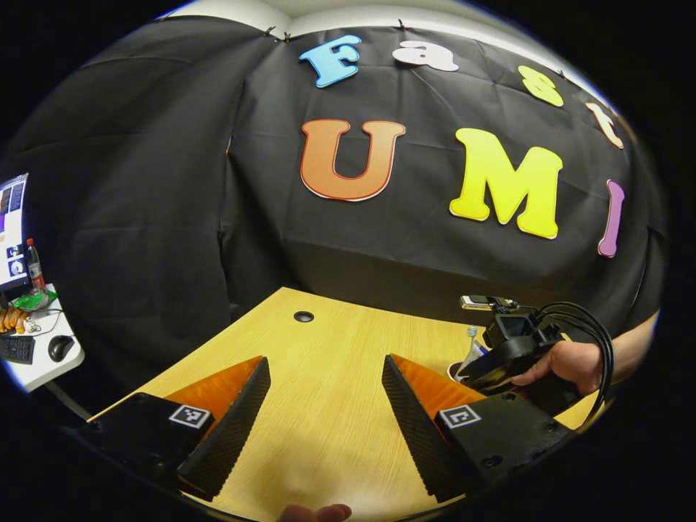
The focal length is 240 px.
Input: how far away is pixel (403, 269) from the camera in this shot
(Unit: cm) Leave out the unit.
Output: 61.0
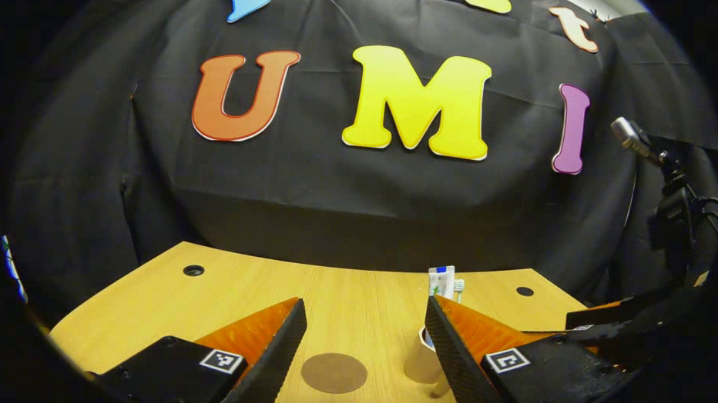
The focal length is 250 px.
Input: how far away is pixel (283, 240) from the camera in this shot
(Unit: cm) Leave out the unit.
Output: 58.4
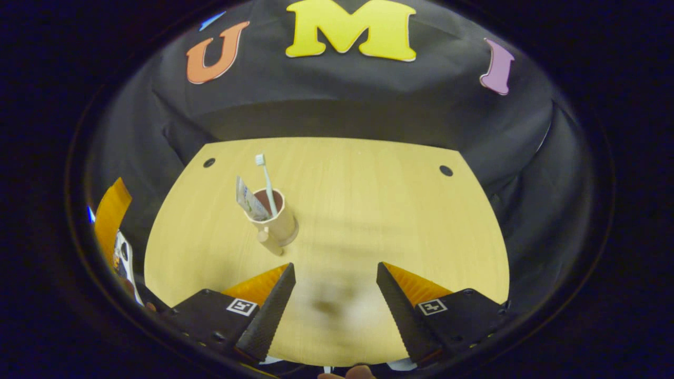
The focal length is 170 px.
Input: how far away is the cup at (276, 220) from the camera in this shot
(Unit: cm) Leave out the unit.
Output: 26.5
